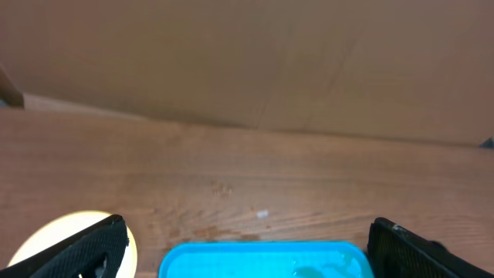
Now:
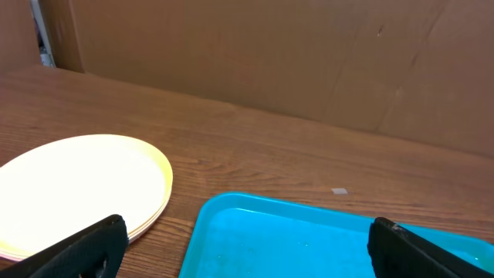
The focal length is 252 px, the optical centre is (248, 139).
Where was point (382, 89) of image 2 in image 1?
[307, 105]
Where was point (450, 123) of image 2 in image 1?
[362, 122]
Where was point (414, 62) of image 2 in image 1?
[332, 85]
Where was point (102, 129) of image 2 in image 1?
[66, 192]
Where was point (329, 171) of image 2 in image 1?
[258, 193]
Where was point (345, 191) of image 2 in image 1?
[266, 213]
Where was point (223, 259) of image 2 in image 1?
out of view
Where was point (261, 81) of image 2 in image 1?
[201, 104]
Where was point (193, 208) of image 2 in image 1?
[155, 261]
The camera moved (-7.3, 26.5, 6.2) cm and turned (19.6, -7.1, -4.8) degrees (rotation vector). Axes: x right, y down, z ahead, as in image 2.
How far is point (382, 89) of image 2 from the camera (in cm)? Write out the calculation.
Same point in image 1: (307, 105)
Lens distortion: small
Without the rotation = (307, 105) rotated by (-19.6, 7.1, 4.8) degrees = (342, 199)
Parallax in y = 199 - 89 = 110 px
Pixels from centre = 199 - 139 = 60 px
Depth = (focal length * move down - pixels from centre * move ahead) / parallax = (252 * 26.5 - 60 * 6.2) / 110 = (6678 - 372) / 110 = 6306 / 110 = 57.3 cm
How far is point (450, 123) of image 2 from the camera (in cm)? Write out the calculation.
Same point in image 1: (362, 122)
Lens distortion: small
Without the rotation = (362, 122) rotated by (-19.6, 7.1, 4.8) degrees = (406, 224)
Parallax in y = 224 - 123 = 101 px
Pixels from centre = 224 - 139 = 85 px
Depth = (focal length * move down - pixels from centre * move ahead) / parallax = (252 * 26.5 - 85 * 6.2) / 101 = (6678 - 527) / 101 = 6151 / 101 = 60.9 cm
